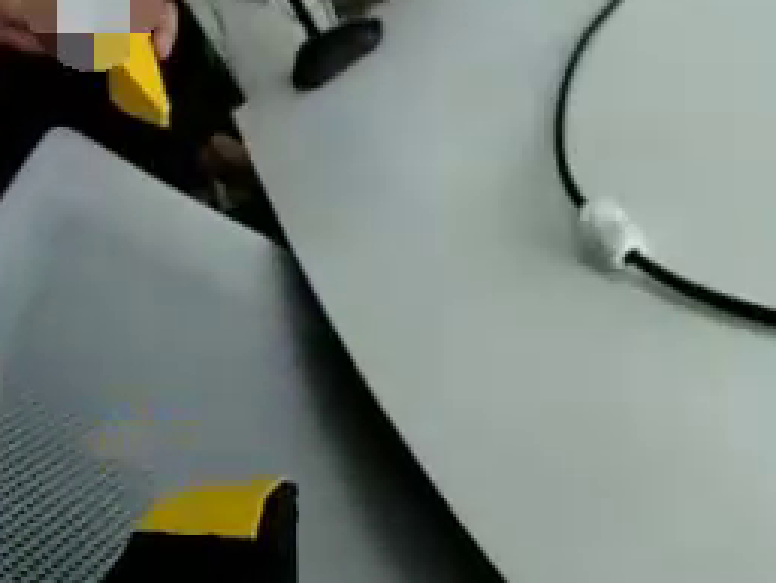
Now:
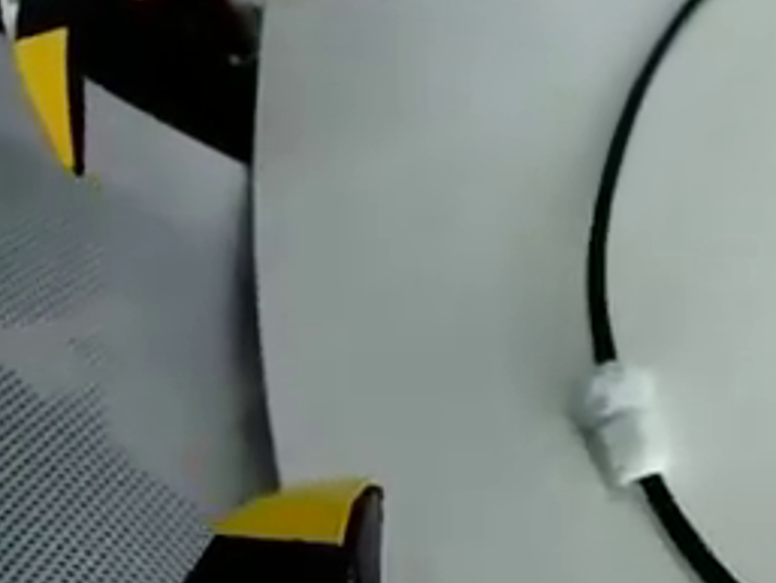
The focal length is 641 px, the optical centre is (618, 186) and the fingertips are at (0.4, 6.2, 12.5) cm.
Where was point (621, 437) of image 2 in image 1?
[606, 232]
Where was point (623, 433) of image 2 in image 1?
[607, 229]
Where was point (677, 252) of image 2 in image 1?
[610, 160]
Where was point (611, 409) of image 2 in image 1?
[598, 223]
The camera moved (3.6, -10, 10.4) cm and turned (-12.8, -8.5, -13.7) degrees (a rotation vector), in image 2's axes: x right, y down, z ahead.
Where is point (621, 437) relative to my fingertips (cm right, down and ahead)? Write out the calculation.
Match in image 1: (606, 232)
Lens distortion: small
Corrected for the turn = (606, 232) rotated by (12.8, 8.5, 13.7) degrees = (708, 96)
Parallax in y = 96 - 437 = -341 px
Pixels from centre = 96 - 186 = -90 px
Depth = (focal length * move down - pixels from centre * move ahead) / parallax = (641 * (-10) - (-90) * 10.4) / (-341) = (-6410 - (-936)) / (-341) = -5474 / (-341) = 16.1 cm
Right of the camera ~ 0.1 cm
Down from the camera ~ 6.6 cm
From the fingertips = (right, down, depth) - fingertips = (0.1, 6.6, 16.1) - (0.4, 6.2, 12.5) = (-0.3, 0.4, 3.6) cm
Would the fingertips close on that exact spot? no
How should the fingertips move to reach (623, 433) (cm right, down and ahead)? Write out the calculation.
Match in image 1: (607, 229)
Lens distortion: small
Corrected for the turn = (607, 229) rotated by (12.8, 8.5, 13.7) degrees = (710, 93)
Parallax in y = 93 - 433 = -340 px
Pixels from centre = 93 - 186 = -93 px
Depth = (focal length * move down - pixels from centre * move ahead) / parallax = (641 * (-10) - (-93) * 10.4) / (-340) = (-6410 - (-967.2)) / (-340) = -5442.8 / (-340) = 16.0 cm
Right of the camera ~ 0.1 cm
Down from the camera ~ 6.5 cm
From the fingertips = (right, down, depth) - fingertips = (0.1, 6.5, 16.0) - (0.4, 6.2, 12.5) = (-0.3, 0.3, 3.5) cm
Would the fingertips close on that exact spot? no
